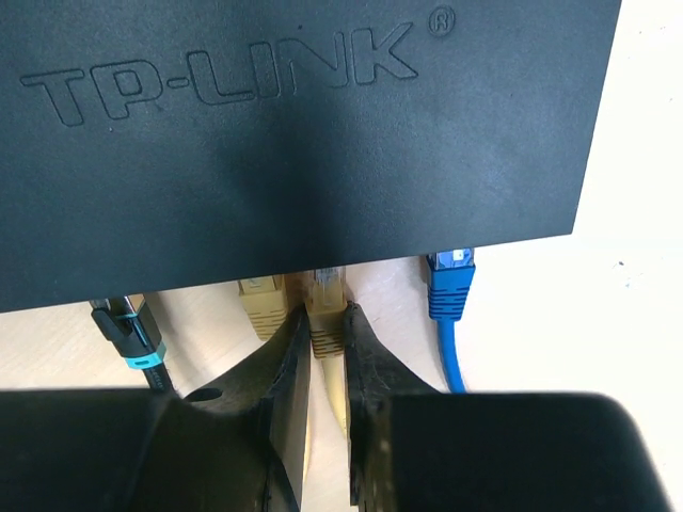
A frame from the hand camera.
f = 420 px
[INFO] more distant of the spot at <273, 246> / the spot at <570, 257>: The spot at <570, 257>
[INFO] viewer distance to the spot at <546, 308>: 15.8 centimetres
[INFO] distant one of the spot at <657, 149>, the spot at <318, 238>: The spot at <657, 149>
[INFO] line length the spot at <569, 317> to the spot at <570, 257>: 2.9 centimetres
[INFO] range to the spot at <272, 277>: 12.8 centimetres
